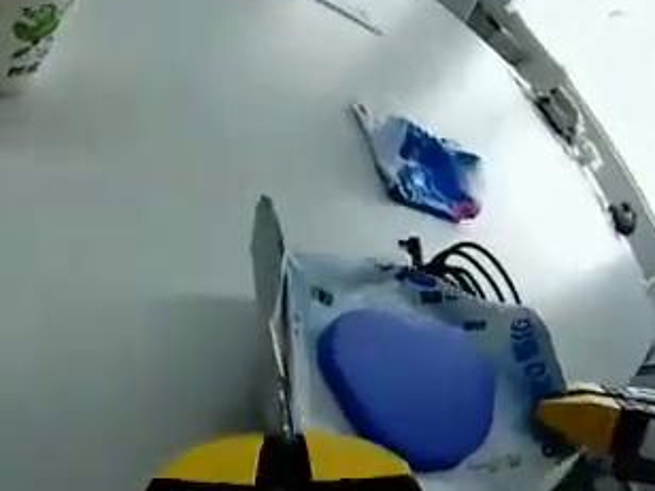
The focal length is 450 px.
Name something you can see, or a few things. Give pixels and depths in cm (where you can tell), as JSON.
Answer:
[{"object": "tissue pack", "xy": [426, 162], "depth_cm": 38.9}, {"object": "clear plastic packet", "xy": [524, 353]}, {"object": "cable", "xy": [454, 266]}]

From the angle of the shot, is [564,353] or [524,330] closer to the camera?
[524,330]

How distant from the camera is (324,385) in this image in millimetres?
173

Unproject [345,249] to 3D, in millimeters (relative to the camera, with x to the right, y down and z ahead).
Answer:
(11, 2, 267)

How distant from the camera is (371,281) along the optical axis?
0.225 m

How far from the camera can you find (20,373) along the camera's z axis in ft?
0.391

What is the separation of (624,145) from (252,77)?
100.59 inches

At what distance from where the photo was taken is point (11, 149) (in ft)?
0.500

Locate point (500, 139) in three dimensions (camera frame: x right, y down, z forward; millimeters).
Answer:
(296, -177, 707)

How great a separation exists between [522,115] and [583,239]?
15.08 inches

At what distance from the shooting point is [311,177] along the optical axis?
0.284m

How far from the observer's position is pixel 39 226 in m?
0.148

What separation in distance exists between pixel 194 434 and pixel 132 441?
25mm

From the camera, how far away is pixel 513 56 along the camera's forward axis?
92.58 inches

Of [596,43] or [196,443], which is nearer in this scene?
[196,443]

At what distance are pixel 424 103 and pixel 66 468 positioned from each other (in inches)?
20.44

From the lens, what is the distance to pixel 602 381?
19.84 inches

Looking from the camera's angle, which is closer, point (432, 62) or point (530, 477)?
point (530, 477)
